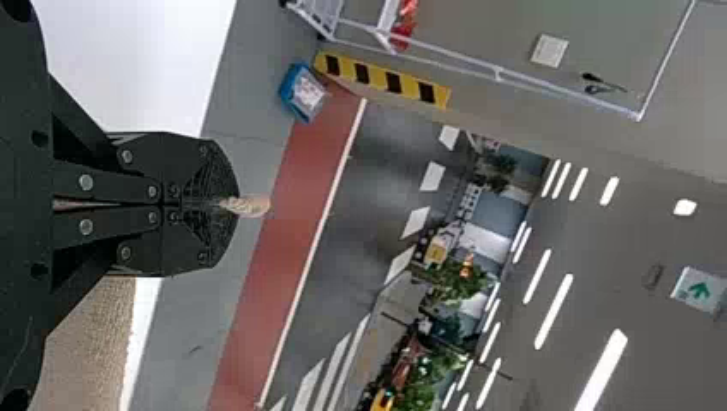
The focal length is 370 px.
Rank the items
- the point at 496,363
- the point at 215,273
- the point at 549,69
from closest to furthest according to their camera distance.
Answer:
the point at 549,69, the point at 215,273, the point at 496,363

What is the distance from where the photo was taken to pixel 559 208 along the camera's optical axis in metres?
8.599

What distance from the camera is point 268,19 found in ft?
5.418

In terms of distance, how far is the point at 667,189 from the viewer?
6.554ft

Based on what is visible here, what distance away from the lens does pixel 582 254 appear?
5.527 meters

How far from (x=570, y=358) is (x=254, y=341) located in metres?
3.684

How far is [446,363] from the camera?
12.786 m

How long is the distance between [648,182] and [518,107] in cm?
94.6

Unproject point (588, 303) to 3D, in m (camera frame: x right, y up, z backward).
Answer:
(2.731, -1.216, -4.466)

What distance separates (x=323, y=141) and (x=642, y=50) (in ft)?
5.937

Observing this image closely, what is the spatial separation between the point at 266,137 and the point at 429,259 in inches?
281.90

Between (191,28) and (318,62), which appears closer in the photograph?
(191,28)

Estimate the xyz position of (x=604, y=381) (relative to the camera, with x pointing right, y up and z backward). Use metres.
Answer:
(2.164, -1.597, -3.304)

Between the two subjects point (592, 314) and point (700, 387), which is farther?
point (592, 314)

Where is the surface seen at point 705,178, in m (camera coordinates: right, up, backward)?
(1.412, 0.103, -1.518)

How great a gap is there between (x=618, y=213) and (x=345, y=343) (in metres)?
4.236

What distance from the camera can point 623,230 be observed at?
14.233 ft

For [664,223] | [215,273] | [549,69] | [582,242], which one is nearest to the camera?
[549,69]

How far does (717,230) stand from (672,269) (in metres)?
0.483

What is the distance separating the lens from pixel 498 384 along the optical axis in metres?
7.328

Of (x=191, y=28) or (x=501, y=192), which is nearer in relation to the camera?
(x=191, y=28)

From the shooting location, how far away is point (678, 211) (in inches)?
124.39

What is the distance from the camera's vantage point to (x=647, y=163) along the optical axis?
1.612 metres
